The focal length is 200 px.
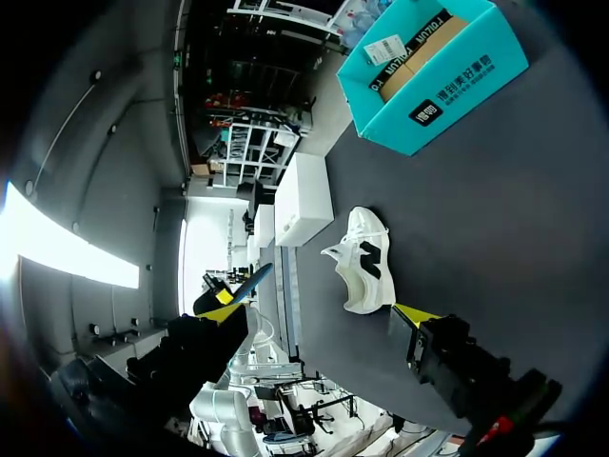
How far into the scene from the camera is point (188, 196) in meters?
4.496

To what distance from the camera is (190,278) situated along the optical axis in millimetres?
4112

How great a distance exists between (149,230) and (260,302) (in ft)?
12.026

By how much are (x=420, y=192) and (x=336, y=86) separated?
2.924m

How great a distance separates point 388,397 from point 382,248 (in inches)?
17.44

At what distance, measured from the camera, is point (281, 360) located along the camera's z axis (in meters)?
2.204

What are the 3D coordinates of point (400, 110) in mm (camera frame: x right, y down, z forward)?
(144, -219, 286)

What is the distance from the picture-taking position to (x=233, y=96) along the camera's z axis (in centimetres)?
267.9

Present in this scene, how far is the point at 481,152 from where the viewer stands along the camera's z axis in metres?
0.254

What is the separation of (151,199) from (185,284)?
2.277m

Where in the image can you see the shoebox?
(438, 76)

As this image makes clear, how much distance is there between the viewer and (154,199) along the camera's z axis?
147.73 inches

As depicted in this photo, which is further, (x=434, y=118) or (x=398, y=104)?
(x=434, y=118)

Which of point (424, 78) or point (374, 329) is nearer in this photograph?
point (424, 78)

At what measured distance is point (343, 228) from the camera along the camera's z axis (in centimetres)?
69.6

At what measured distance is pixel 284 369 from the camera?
1936 mm

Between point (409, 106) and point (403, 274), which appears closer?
point (409, 106)

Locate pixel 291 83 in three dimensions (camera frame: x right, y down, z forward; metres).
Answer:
(-0.714, -3.942, 4.102)
